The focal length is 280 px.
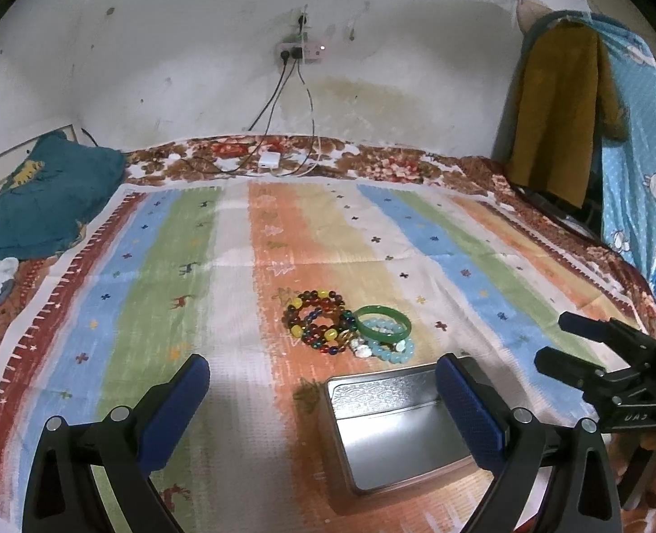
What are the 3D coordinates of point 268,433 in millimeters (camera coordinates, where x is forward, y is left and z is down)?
(200, 50, 141)

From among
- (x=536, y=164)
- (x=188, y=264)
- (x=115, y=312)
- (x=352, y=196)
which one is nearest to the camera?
(x=115, y=312)

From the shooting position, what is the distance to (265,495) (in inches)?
5.95

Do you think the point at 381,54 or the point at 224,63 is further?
the point at 381,54

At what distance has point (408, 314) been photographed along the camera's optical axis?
361 millimetres

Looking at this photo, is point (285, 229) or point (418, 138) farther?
point (418, 138)

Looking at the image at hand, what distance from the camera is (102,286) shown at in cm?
31.5

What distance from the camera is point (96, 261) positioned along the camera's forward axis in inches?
14.21

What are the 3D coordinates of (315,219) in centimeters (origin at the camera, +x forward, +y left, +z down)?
(57.5, 2.6, -9.8)

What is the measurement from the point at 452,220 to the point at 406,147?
0.61 m

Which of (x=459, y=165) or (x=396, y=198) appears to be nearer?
(x=396, y=198)

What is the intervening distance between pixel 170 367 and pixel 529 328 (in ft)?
1.66

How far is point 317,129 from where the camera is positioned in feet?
3.37

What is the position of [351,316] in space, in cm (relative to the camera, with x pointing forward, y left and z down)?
(31.7, -2.8, 5.8)

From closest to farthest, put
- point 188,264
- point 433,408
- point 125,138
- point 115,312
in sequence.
point 433,408 < point 115,312 < point 188,264 < point 125,138

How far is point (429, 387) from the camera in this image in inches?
8.85

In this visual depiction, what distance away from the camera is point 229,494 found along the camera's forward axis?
0.475 ft

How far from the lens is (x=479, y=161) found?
3.712 feet

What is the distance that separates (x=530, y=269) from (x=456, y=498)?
1.865ft

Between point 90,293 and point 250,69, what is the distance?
37.05 inches

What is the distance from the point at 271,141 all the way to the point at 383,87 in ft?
1.71

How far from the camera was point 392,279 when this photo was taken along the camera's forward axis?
42.5 cm

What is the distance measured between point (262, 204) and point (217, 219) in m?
0.12
